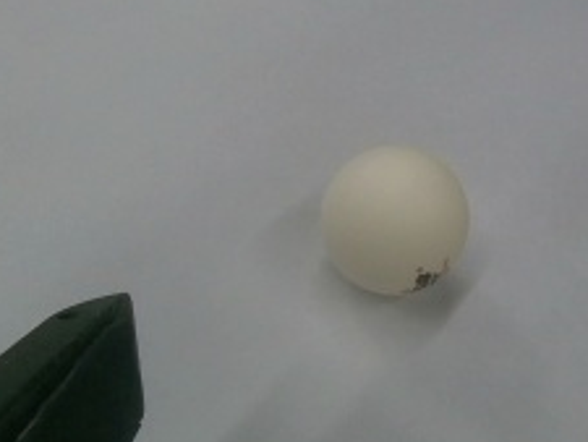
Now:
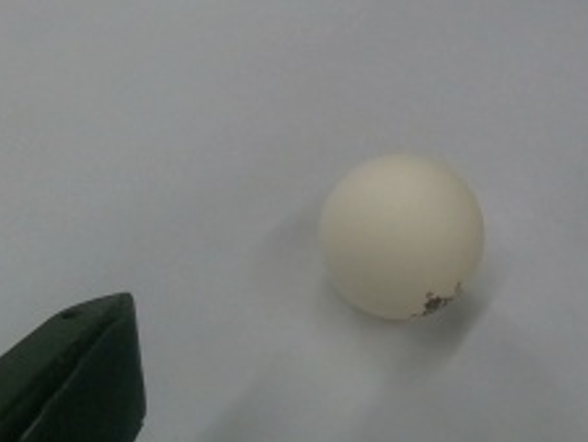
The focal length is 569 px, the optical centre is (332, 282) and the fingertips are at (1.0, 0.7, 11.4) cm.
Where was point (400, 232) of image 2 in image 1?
[393, 215]
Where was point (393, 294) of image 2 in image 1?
[388, 271]
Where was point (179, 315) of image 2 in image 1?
[183, 299]
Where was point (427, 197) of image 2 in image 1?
[418, 186]
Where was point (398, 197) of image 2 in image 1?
[392, 186]
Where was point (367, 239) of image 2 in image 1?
[363, 221]
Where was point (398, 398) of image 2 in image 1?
[394, 378]
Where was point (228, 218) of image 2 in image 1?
[231, 209]
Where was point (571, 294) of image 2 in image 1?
[551, 276]
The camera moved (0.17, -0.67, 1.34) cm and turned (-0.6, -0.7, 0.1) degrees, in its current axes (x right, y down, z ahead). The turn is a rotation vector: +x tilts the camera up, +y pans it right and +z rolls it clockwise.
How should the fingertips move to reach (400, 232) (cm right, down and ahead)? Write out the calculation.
Match in image 1: (393, 215)
Lens distortion: small
Corrected for the turn = (393, 215) rotated by (0.6, 0.7, -0.1) degrees = (400, 209)
Shift in y = 209 − 232 = -23 px
Pixels from centre = 209 − 282 = -73 px
Depth = (focal length × move down − pixels from centre × move ahead) / shift = (569 × (-0.67) − (-73) × 1.34) / (-23) = (-381.23 − (-97.82)) / (-23) = -283.41 / (-23) = 12.3 cm
Right of the camera = (x − centre x) × depth / focal length = (400 − 332) × 12.3 / 569 = 1.5 cm
Down from the camera = (y − centre y) × depth / focal length = (232 − 282) × 12.3 / 569 = -1.1 cm
From the fingertips = (right, down, depth) − fingertips = (1.5, -1.1, 12.3) − (1.0, 0.7, 11.4) = (0.5, -1.8, 0.9) cm
Between the fingers? maybe
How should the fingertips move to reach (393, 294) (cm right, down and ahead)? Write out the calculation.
Match in image 1: (388, 271)
Lens distortion: small
Corrected for the turn = (388, 271) rotated by (0.6, 0.7, -0.1) degrees = (395, 265)
Shift in y = 265 − 294 = -29 px
Pixels from centre = 265 − 282 = -17 px
Depth = (focal length × move down − pixels from centre × move ahead) / shift = (569 × (-0.67) − (-17) × 1.34) / (-29) = (-381.23 − (-22.78)) / (-29) = -358.45 / (-29) = 12.4 cm
Right of the camera = (x − centre x) × depth / focal length = (393 − 332) × 12.4 / 569 = 1.3 cm
Down from the camera = (y − centre y) × depth / focal length = (294 − 282) × 12.4 / 569 = 0.3 cm
From the fingertips = (right, down, depth) − fingertips = (1.3, 0.3, 12.4) − (1.0, 0.7, 11.4) = (0.3, -0.4, 1.0) cm
Between the fingers? maybe
